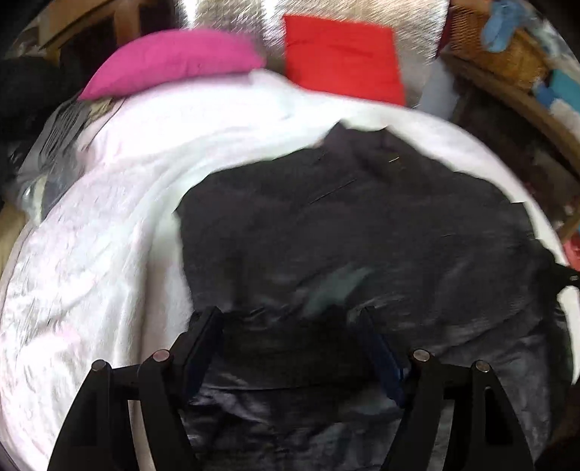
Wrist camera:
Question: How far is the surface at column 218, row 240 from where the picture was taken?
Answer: 16.0 cm from the camera.

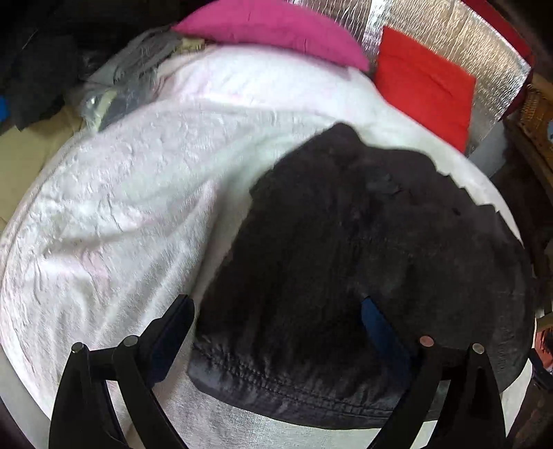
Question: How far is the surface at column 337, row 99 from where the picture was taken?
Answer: 31.9 cm from the camera.

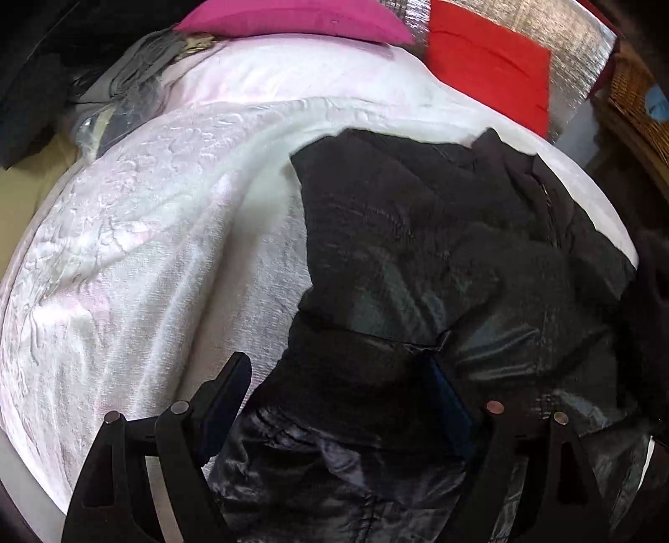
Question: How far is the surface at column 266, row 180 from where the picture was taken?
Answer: 20.7 cm from the camera.

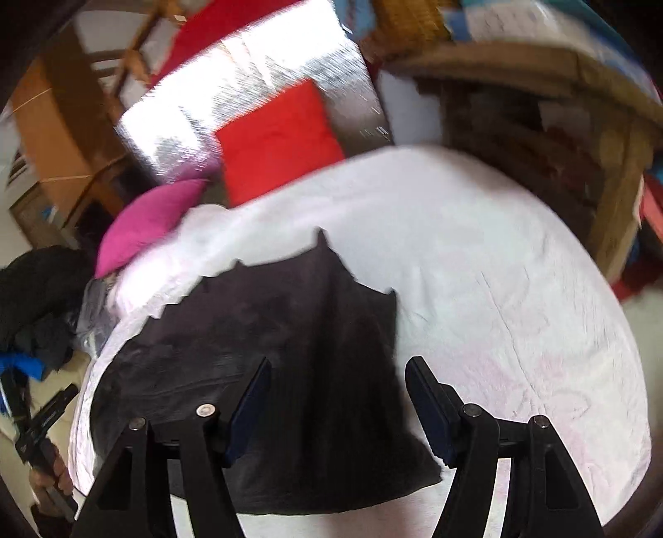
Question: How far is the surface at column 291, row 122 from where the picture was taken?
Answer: 66.7 cm from the camera.

